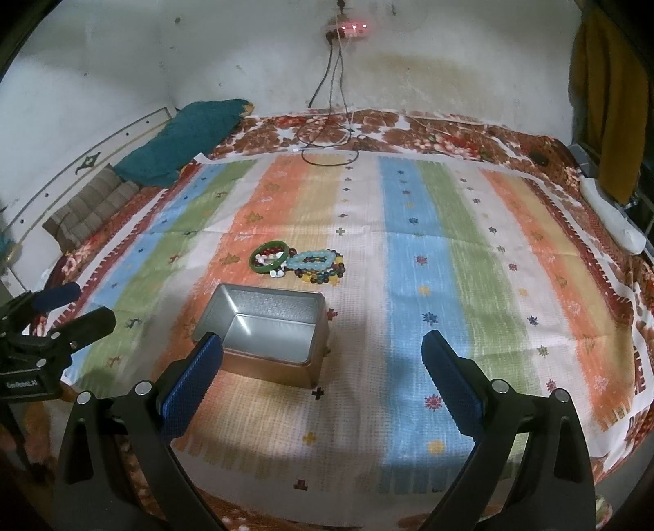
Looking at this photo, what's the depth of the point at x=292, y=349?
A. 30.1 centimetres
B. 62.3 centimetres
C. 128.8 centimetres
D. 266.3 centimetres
A
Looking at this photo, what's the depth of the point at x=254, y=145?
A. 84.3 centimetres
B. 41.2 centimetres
A
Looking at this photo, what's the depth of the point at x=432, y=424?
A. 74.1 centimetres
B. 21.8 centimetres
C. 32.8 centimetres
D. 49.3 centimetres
B
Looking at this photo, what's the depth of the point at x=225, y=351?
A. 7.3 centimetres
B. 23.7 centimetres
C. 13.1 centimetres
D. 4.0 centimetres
B
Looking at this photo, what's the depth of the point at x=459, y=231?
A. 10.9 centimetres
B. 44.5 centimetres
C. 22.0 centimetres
B
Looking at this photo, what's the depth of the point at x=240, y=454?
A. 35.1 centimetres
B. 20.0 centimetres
B
